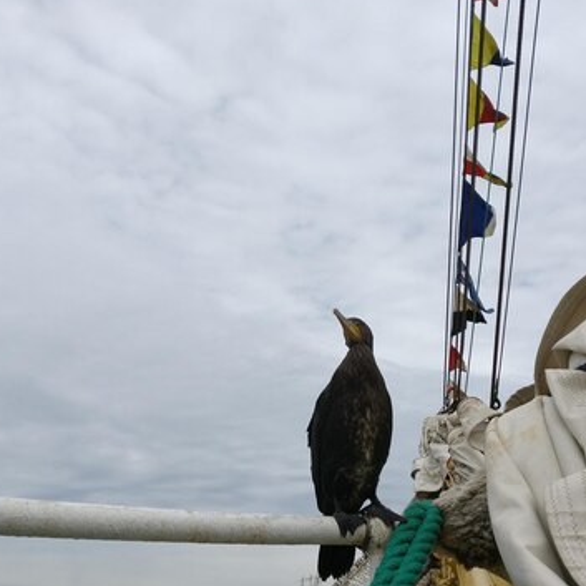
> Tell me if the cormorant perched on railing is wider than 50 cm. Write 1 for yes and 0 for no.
0
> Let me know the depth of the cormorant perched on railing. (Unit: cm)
About 274 cm from the camera.
